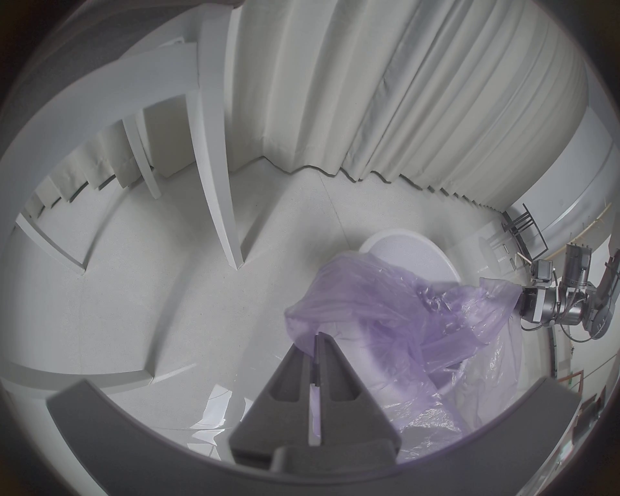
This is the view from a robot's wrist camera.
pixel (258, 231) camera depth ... 17.5 inches
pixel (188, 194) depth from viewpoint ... 17.3 inches
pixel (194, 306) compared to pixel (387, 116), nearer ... pixel (194, 306)
